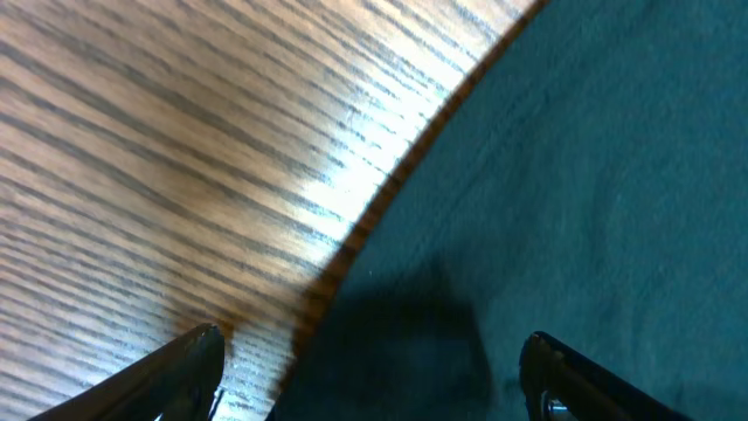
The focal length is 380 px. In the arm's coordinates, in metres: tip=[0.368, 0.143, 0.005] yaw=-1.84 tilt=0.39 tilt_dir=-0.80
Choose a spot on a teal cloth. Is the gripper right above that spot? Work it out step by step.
Teal cloth: at (562, 229)
Spot straight below the gripper: (364, 328)
Offset right in the picture: about 0.062 m
Offset up in the picture: about 0.026 m
Picture right, in the arm's axes = (cos(yaw), sin(yaw)) = (cos(-1.84), sin(-1.84)) = (-0.266, -0.964)
Picture up, in the arm's axes = (-sin(yaw), cos(yaw)) = (0.964, -0.266)
Move = offset right * picture right + offset up * picture up = 0.062 * (-0.266, -0.964) + 0.026 * (0.964, -0.266) = (0.009, -0.067) m
New position = tip + move = (0.368, 0.143) + (0.009, -0.067) = (0.377, 0.076) m
Distance to move = sqrt(0.009^2 + (-0.067)^2) = 0.068 m
Lined up (within 0.02 m)? 0.068 >= 0.02, so no
